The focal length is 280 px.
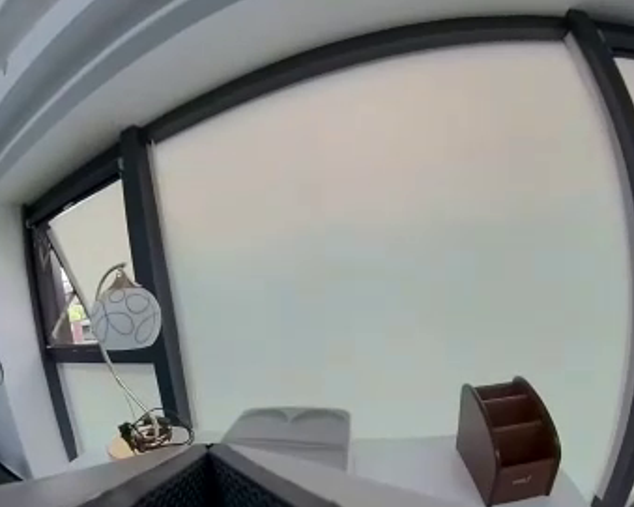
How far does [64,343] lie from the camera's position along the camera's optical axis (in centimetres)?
101.0

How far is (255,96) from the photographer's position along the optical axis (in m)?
0.94

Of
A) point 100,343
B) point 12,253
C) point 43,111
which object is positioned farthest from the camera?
point 12,253

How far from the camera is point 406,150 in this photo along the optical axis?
0.86m

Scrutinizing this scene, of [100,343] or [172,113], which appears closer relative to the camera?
[100,343]

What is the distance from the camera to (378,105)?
2.893ft

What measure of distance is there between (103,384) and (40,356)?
1.587 ft

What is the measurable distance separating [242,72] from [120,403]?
1439 millimetres

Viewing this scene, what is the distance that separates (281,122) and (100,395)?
142.6cm

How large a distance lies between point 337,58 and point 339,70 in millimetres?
43

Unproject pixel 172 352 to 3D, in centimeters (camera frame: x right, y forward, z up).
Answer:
(-49.7, 86.7, -34.9)

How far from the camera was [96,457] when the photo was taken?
36.1cm

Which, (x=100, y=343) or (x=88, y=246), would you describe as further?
(x=88, y=246)

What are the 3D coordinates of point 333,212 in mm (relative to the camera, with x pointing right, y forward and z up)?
(51, 879, 121)

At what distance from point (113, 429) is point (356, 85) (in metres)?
1.75

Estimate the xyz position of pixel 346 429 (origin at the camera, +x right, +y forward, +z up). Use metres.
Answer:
(0.060, 0.392, -0.259)

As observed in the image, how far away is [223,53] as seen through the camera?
764 mm

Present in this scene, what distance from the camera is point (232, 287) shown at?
90.7cm

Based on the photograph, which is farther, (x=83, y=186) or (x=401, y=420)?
(x=83, y=186)

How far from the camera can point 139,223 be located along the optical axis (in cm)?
88.0

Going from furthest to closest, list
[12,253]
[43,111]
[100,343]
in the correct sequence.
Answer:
1. [12,253]
2. [43,111]
3. [100,343]

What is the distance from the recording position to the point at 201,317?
0.92 meters

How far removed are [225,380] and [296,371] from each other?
0.27 m
